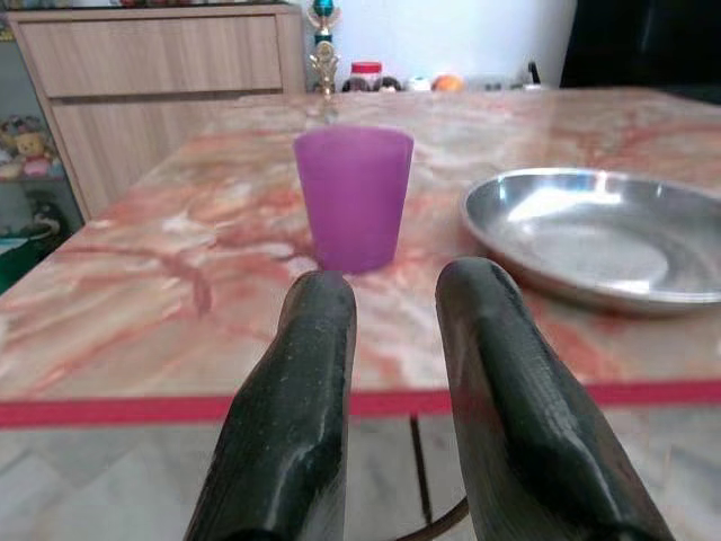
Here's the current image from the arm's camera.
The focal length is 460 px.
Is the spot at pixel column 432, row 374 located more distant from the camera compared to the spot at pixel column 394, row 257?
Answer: No.
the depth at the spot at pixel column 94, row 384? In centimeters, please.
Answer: 22.2 centimetres.
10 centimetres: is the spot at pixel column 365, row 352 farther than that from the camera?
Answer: Yes.
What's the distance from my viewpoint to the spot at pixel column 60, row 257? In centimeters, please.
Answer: 33.8 centimetres.
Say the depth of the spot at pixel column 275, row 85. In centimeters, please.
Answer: 105.7 centimetres.
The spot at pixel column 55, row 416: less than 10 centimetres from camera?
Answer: No.
